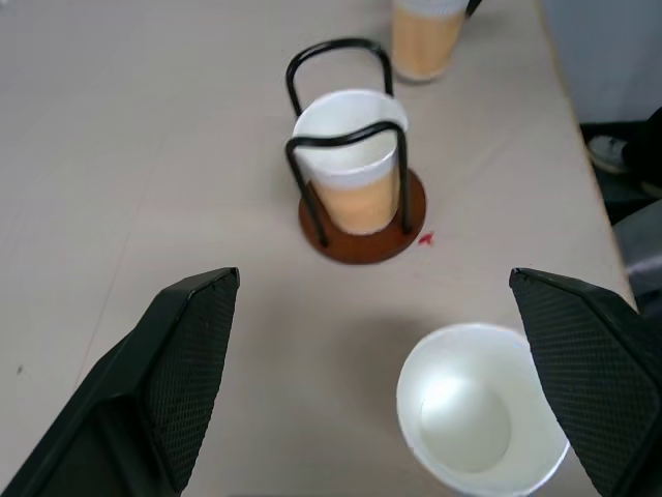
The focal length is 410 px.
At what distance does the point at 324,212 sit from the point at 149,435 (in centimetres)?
27.7

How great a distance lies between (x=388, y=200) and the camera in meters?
0.28

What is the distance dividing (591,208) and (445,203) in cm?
10.7

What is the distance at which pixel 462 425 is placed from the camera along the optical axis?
248 millimetres

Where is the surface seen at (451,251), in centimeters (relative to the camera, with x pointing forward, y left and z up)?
(30.7, -8.9, 0.0)

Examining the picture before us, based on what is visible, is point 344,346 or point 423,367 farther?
point 344,346

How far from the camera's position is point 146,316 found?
0.07 metres

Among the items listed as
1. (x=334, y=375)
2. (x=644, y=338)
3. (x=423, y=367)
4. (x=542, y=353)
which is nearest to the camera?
(x=644, y=338)

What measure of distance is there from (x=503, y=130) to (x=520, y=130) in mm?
14

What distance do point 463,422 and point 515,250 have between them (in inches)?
5.08

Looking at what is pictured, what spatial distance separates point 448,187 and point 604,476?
283 millimetres

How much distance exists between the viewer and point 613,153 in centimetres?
107.7

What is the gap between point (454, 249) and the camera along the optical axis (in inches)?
12.11

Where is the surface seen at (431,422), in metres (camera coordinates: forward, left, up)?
(0.251, -0.061, -0.106)

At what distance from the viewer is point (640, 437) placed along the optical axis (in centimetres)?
6.2

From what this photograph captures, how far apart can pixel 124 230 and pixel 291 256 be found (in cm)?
16.7

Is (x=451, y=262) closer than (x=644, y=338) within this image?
No

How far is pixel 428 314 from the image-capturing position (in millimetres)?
288

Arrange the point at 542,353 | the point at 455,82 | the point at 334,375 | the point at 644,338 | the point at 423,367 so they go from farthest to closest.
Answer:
1. the point at 455,82
2. the point at 334,375
3. the point at 423,367
4. the point at 542,353
5. the point at 644,338

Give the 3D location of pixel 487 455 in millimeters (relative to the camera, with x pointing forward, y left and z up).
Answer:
(237, -91, -119)

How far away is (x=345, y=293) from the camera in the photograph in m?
0.31

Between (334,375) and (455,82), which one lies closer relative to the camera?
(334,375)

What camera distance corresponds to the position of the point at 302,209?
0.34m
